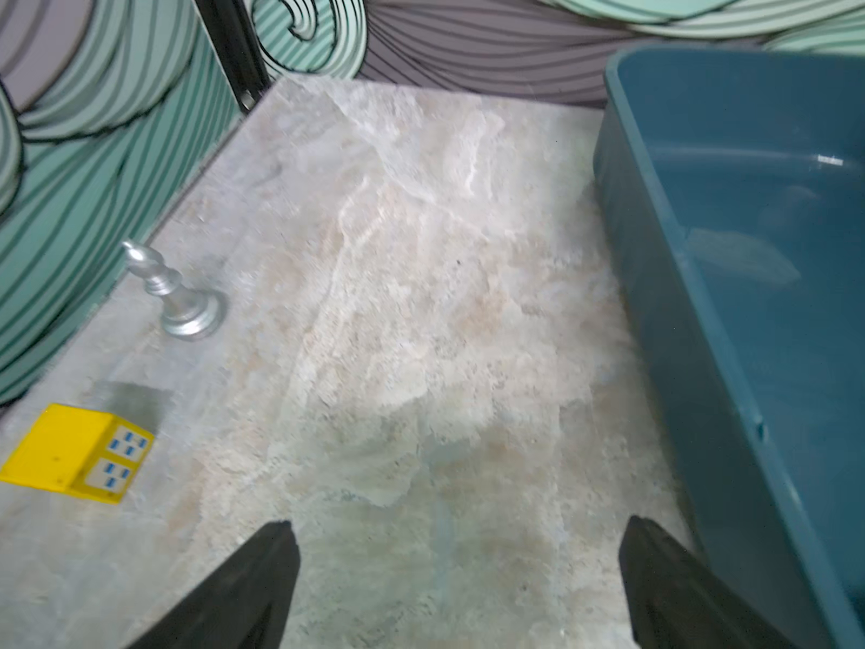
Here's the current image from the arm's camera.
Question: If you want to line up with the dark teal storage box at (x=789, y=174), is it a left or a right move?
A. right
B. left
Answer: A

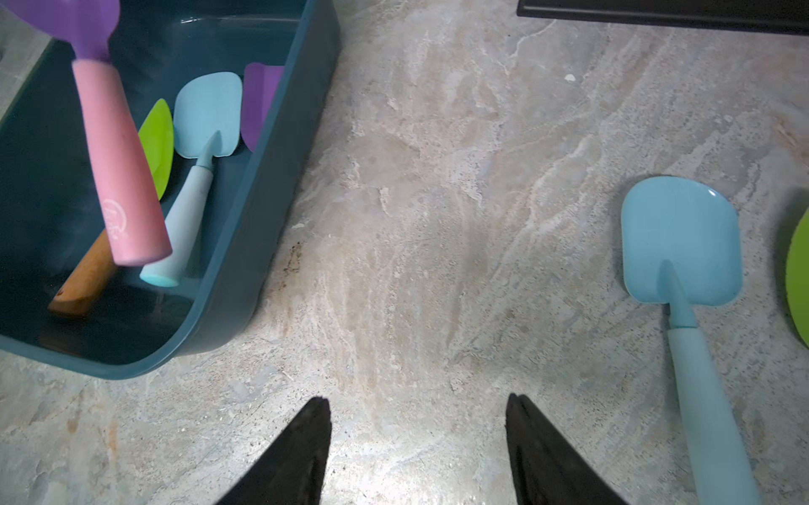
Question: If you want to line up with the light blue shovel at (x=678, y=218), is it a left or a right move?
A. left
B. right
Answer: B

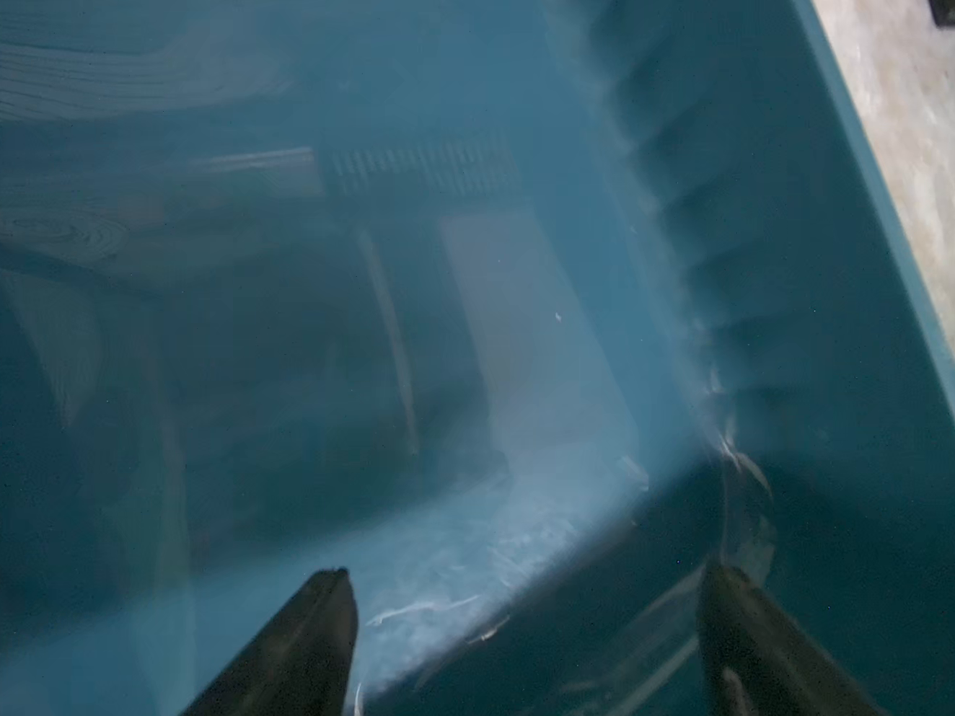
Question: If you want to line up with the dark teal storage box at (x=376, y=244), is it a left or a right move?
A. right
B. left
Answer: B

